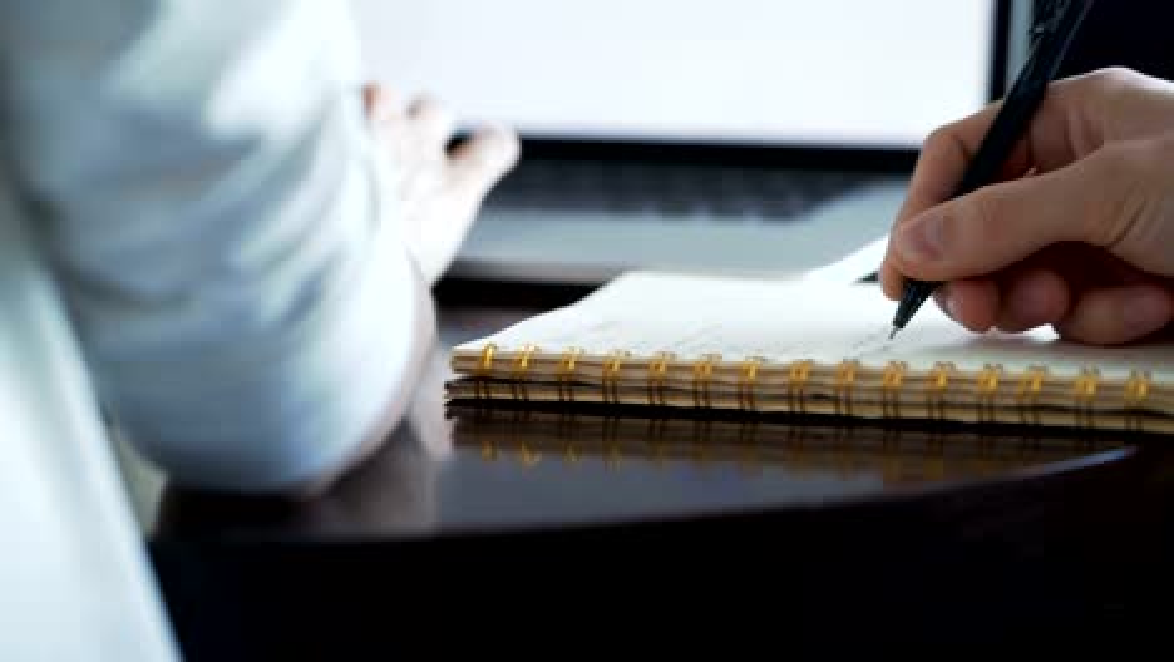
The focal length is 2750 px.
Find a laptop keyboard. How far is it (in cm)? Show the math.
Position in the image: (673, 191)
Edge pixels: (497, 191), (864, 181)
Size in pixels = √((864 - 497)² + (191 - 181)²) = 367 px
Actual size ≈ 19.0 cm
Depth = focal length · actual size / size in pixels = 2750 · 19.0 / 367 = 142.4 cm
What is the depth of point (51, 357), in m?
0.80
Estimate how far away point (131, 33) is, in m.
0.80
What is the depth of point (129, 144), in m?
0.80
